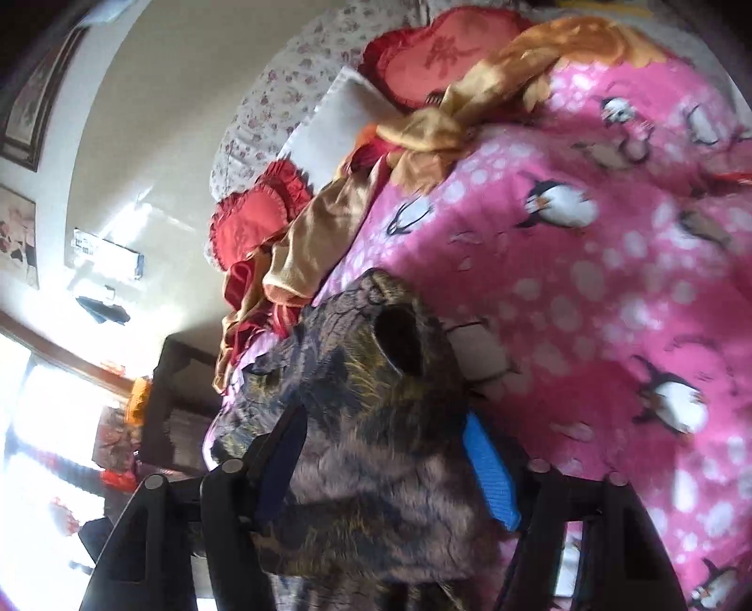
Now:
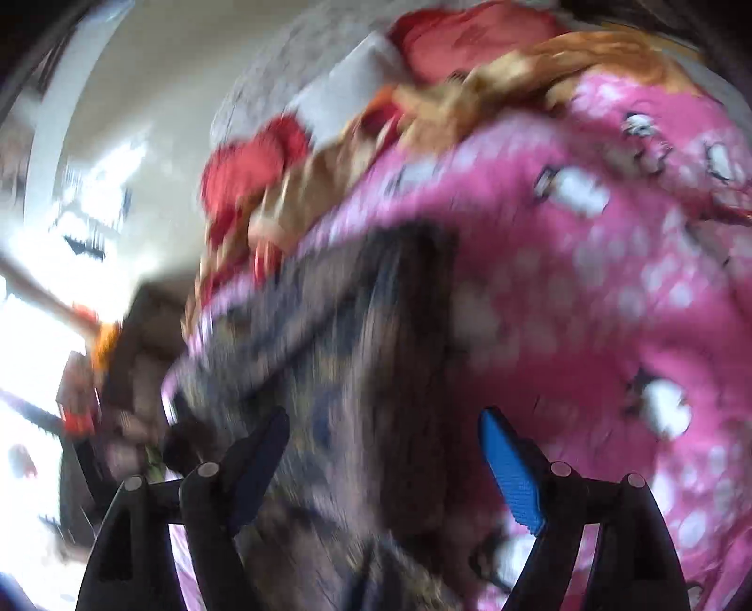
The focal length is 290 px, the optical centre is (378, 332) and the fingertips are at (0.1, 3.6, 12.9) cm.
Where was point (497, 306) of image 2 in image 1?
[505, 335]
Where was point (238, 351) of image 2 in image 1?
[270, 400]
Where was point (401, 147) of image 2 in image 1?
[394, 185]
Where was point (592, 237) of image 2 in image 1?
[586, 249]
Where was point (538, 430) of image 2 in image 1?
[555, 450]
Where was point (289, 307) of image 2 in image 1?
[311, 356]
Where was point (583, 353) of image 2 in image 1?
[593, 369]
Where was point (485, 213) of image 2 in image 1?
[482, 242]
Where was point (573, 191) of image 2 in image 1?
[561, 204]
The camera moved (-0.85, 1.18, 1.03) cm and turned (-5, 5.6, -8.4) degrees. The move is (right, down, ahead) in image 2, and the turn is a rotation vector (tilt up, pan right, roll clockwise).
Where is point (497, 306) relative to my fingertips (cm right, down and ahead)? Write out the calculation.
Match in image 1: (505, 335)
Lens distortion: small
Without the rotation = (505, 335) rotated by (5, -5.6, 8.4) degrees = (473, 326)
Shift in x = 473 − 497 = -24 px
Pixels from centre = 473 − 378 = 95 px
Depth = (focal length × move right − pixels from centre × move ahead) ÷ shift = (290 × (-0.85) − 95 × 1.03) ÷ (-24) = (-246.5 − 97.85) ÷ (-24) = -344.35 ÷ (-24) = 14.3 cm
Right of the camera ≈ 6.3 cm
Down from the camera ≈ -1.4 cm
Offset = (right, down, depth) − fingertips = (6.3, -1.4, 14.3) − (0.1, 3.6, 12.9) = (6.2, -5.0, 1.4) cm
Between the fingers? no
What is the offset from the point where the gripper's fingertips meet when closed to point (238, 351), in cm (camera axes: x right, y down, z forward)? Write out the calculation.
Match in image 1: (270, 400)
Lens distortion: small
Without the rotation = (270, 400) rotated by (5, -5.6, 8.4) degrees = (231, 357)
Shift in x = 231 − 238 = -7 px, too small to triangulate
Depth ≈ 24.7 cm
Right of the camera ≈ -12.9 cm
Down from the camera ≈ 1.7 cm
Offset = (right, down, depth) − fingertips = (-12.9, 1.7, 24.7) − (0.1, 3.6, 12.9) = (-13.0, -1.9, 11.8) cm
Between the fingers? no
